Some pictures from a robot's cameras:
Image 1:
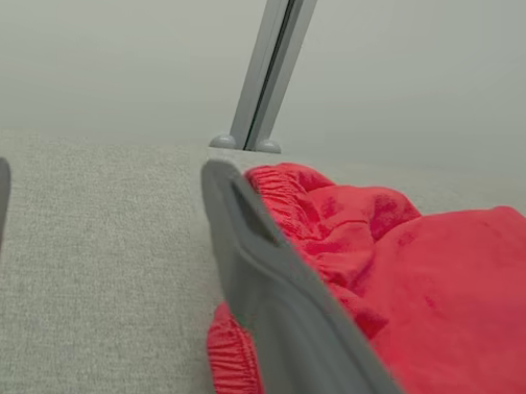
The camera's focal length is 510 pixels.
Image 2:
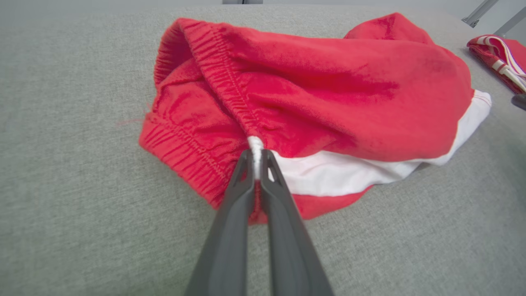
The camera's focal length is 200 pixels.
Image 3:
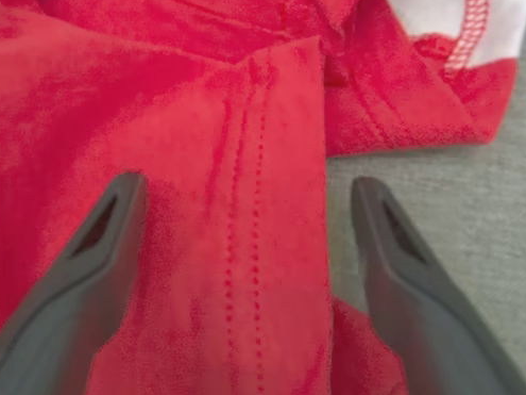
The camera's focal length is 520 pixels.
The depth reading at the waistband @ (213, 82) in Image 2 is 0.112m.
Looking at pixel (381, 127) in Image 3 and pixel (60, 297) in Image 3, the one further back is pixel (381, 127) in Image 3.
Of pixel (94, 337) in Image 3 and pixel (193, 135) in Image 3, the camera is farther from pixel (193, 135) in Image 3.
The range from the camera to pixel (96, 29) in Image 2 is 0.197m.
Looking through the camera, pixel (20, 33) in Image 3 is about 0.119m away.
